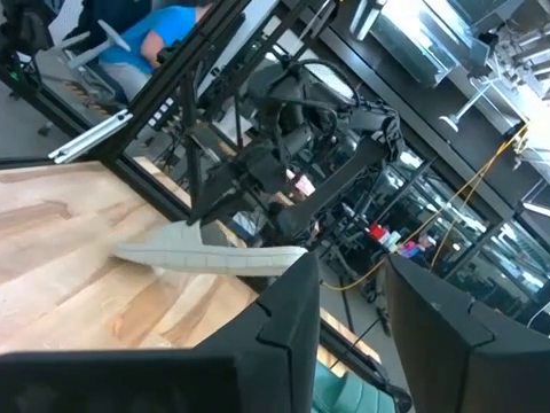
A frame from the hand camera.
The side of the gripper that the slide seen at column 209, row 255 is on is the left.
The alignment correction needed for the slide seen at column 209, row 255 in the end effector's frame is 6 inches to the left and 6 inches down.
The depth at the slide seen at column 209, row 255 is 18 inches.
